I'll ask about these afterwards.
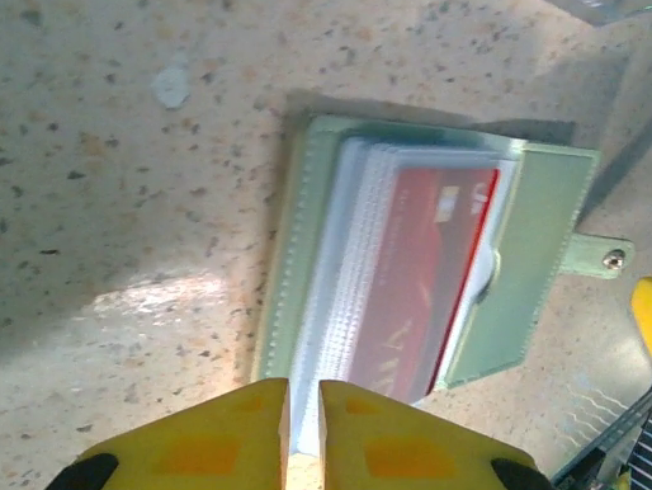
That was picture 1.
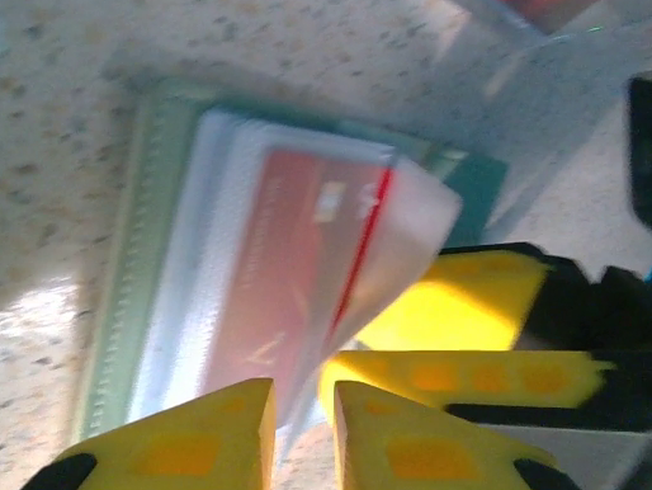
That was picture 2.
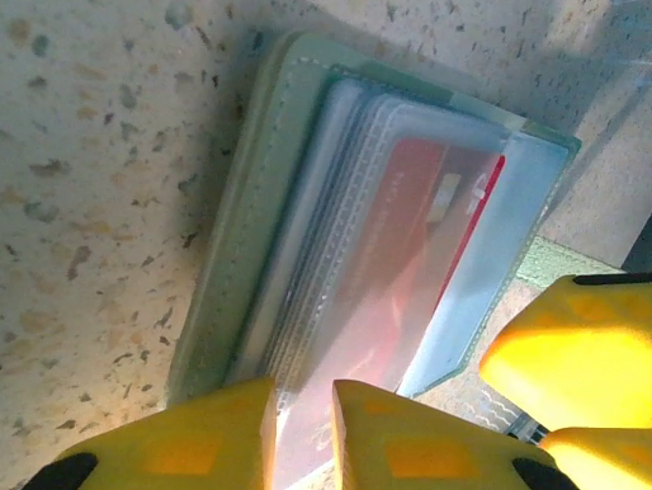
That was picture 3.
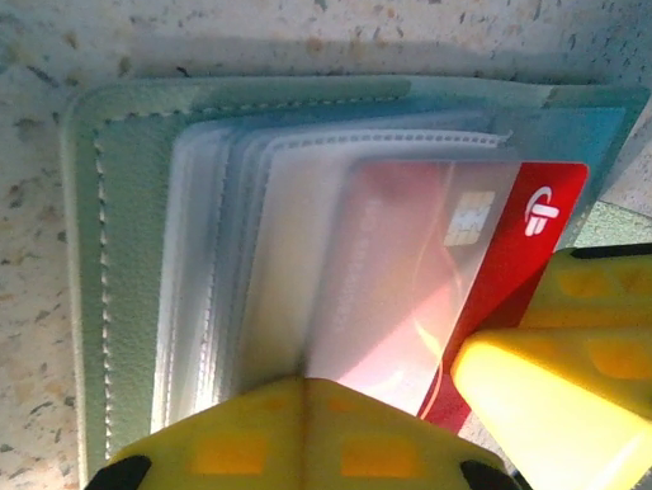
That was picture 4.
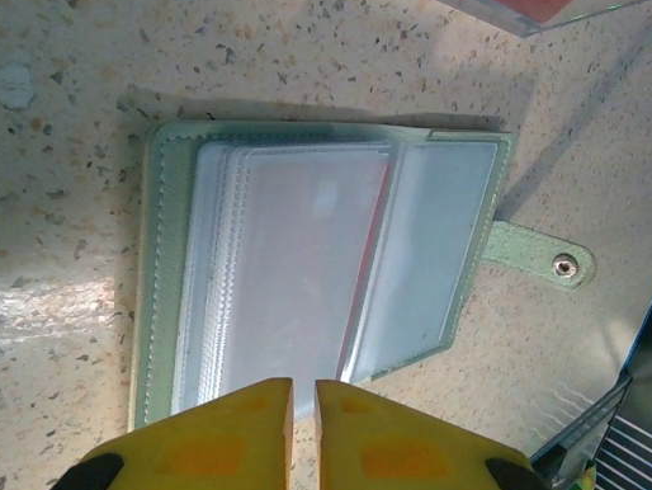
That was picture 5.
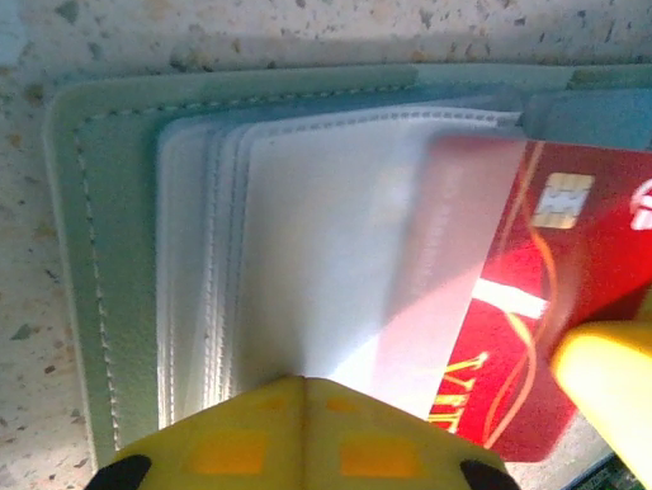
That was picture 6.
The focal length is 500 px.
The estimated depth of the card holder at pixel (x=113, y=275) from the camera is 6.8 centimetres.
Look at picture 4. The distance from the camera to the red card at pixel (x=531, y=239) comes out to 10.3 centimetres.
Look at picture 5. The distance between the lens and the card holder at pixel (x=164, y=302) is 11.9 centimetres.
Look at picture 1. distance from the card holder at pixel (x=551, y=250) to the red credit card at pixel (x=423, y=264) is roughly 9.9 centimetres
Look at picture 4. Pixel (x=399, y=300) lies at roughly 9.7 centimetres from the camera.
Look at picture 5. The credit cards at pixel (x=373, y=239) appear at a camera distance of 16.4 centimetres.
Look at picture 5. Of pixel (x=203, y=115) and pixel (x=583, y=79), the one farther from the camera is pixel (x=583, y=79).
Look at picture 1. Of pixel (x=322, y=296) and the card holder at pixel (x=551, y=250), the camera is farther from the card holder at pixel (x=551, y=250).
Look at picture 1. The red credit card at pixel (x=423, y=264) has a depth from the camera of 15.2 centimetres.
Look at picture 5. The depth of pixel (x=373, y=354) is 19.9 centimetres.
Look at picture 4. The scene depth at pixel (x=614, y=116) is 14.3 centimetres.
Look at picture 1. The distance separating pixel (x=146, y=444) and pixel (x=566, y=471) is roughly 51.0 centimetres.
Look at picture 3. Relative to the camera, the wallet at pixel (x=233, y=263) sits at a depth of 7.6 centimetres.
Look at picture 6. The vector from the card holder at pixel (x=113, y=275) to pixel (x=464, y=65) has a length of 7.1 centimetres.
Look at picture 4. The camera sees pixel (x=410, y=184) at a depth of 8.3 centimetres.
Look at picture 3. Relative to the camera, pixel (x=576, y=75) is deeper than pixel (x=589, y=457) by 7.7 centimetres.
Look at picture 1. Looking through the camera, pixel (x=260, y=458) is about 6.4 centimetres away.
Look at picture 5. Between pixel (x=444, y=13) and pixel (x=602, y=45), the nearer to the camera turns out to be pixel (x=444, y=13).
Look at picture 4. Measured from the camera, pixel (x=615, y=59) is 14.3 centimetres away.
